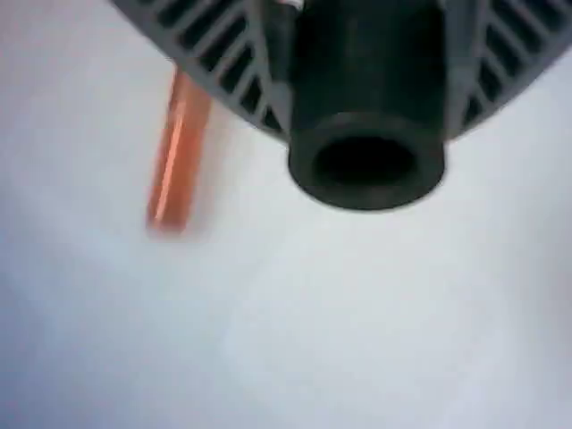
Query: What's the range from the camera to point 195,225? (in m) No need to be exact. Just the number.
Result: 0.25
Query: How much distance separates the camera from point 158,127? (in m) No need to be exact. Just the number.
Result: 0.23
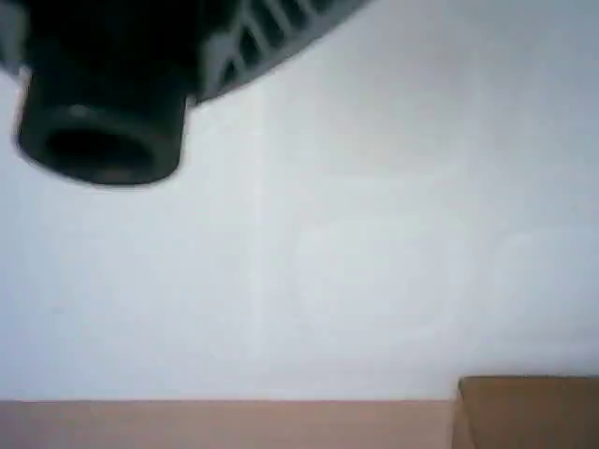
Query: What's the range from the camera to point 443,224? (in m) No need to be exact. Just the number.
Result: 0.35
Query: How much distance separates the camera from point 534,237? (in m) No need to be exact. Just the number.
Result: 0.35
